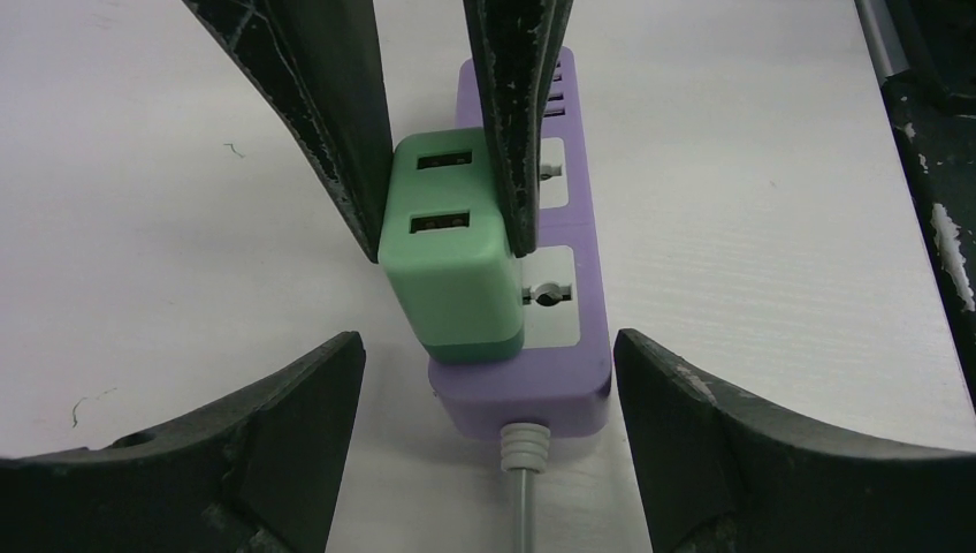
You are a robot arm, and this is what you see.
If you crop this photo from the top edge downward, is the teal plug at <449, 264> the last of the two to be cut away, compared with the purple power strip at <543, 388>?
no

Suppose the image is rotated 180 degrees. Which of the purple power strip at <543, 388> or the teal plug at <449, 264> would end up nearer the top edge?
the purple power strip

